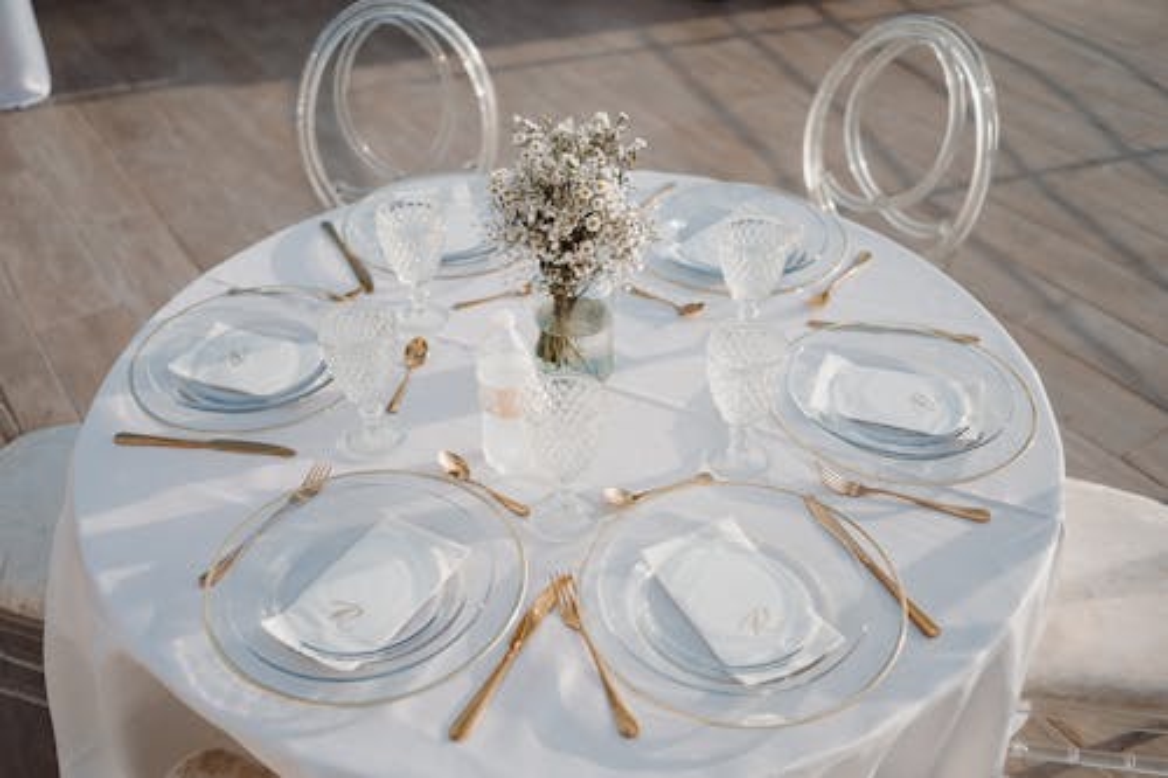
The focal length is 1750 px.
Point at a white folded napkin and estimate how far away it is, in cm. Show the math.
Location: (367, 594)
Endpoints: (290, 648), (447, 538)
Size in the image = √((447 − 290)² + (648 − 538)²) = 192 px
Real size ≈ 20.3 cm
Distance from the camera = focal length × real size / size in the image = 1750 × 20.3 / 192 = 185.0 cm
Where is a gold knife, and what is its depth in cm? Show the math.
Location: (202, 445)
Endpoints: (115, 438), (295, 452)
Size in the image = √((295 − 115)² + (452 − 438)²) = 181 px
Real size ≈ 21.2 cm
Distance from the camera = focal length × real size / size in the image = 1750 × 21.2 / 181 = 205.0 cm
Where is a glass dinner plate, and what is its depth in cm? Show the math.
Location: (687, 655)
Endpoints: (580, 580), (902, 641)
Size in the image = √((902 − 580)² + (641 − 580)²) = 328 px
Real size ≈ 34.2 cm
Distance from the camera = focal length × real size / size in the image = 1750 × 34.2 / 328 = 182.5 cm
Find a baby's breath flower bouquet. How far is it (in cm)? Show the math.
Location: (571, 220)
Endpoints: (571, 120), (573, 363)
Size in the image = √((573 − 571)² + (363 − 120)²) = 243 px
Real size ≈ 27.1 cm
Distance from the camera = focal length × real size / size in the image = 1750 × 27.1 / 243 = 195.2 cm
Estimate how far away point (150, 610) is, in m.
1.84
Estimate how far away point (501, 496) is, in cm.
198.3
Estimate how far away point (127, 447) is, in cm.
206.2
